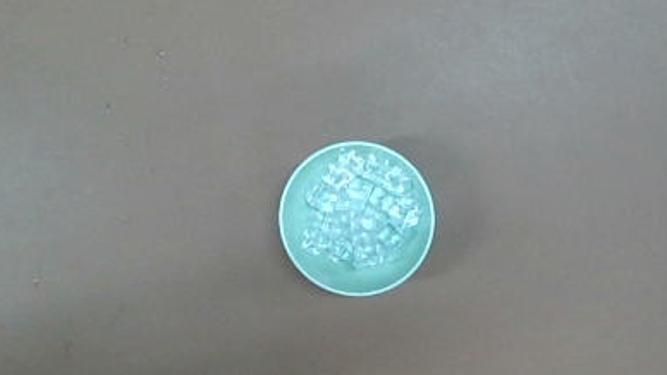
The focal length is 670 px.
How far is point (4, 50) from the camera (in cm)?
60.2
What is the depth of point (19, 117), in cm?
61.2
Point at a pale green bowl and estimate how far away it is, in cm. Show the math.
Position in the image: (356, 221)
Edge pixels: (279, 218), (434, 218)
Apparent span = 434 - 279 = 155 px
Actual span ~ 13.5 cm
Depth = focal length * actual span / apparent span = 670 * 13.5 / 155 = 58.4 cm
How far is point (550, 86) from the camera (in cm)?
60.6
